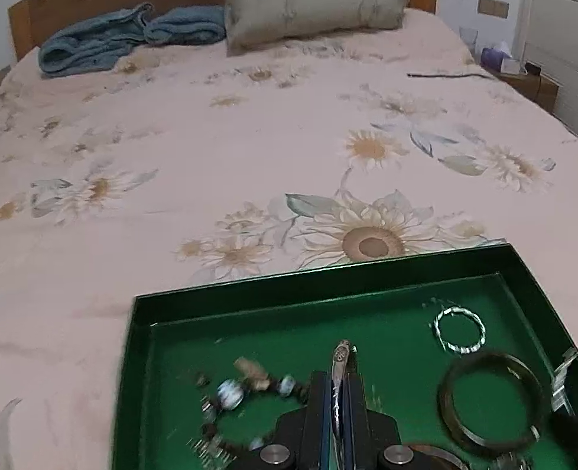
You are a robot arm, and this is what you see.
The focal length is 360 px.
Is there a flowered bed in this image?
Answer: yes
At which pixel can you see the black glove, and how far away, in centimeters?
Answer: I don't see the black glove anywhere in the frame.
